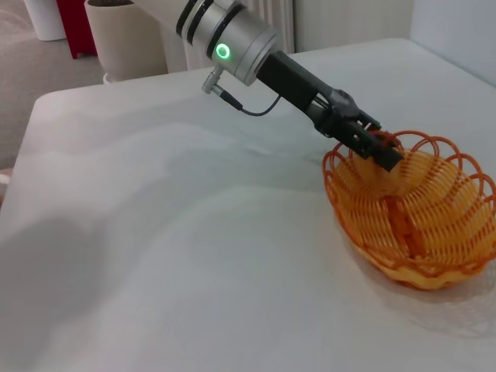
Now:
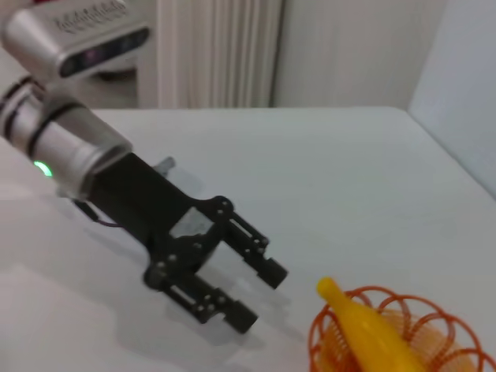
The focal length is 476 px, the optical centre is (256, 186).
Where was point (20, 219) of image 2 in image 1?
[96, 150]
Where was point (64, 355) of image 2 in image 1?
[148, 218]
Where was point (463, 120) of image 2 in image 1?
[451, 30]
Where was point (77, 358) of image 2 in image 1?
[158, 218]
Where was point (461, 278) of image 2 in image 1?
[456, 137]
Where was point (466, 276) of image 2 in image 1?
[460, 135]
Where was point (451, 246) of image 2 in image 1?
[447, 119]
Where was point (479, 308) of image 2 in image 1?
[472, 153]
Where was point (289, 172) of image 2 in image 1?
hidden
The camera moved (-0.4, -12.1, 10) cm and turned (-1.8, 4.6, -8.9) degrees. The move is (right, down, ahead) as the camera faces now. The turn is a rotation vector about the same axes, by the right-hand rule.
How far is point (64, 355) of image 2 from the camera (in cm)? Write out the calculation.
Match in image 1: (148, 218)
Lens distortion: small
Without the rotation = (148, 218) rotated by (1.8, -4.6, 8.9) degrees = (105, 183)
Shift in y = 183 - 355 = -172 px
Pixels from centre = 183 - 186 = -3 px
Depth = (focal length * move down - pixels from centre * move ahead) / shift = (476 * (-12.1) - (-3) * 10) / (-172) = (-5759.6 - (-30)) / (-172) = -5729.6 / (-172) = 33.3 cm
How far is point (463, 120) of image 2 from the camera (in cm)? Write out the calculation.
Match in image 1: (451, 30)
Lens distortion: small
Without the rotation = (451, 30) rotated by (1.8, -4.6, 8.9) degrees = (432, 47)
Shift in y = 47 - 120 = -73 px
Pixels from centre = 47 - 186 = -139 px
Depth = (focal length * move down - pixels from centre * move ahead) / shift = (476 * (-12.1) - (-139) * 10) / (-73) = (-5759.6 - (-1390)) / (-73) = -4369.6 / (-73) = 59.9 cm
